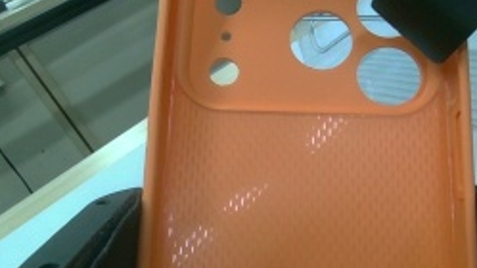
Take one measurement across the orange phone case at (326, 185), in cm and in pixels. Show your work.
Actual size ~ 6.8 cm
Edge pixels: (146, 185), (472, 185)
Size in the image = 472 - 146 = 326 px
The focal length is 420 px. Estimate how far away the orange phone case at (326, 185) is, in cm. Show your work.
Depth = focal length * actual size / size in the image = 420 * 6.8 / 326 = 8.8 cm
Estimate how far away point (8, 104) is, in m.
1.275
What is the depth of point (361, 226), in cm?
9.1
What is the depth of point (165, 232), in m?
0.090
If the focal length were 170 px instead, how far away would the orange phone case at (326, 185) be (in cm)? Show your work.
Depth = focal length * actual size / size in the image = 170 * 6.8 / 326 = 3.5 cm
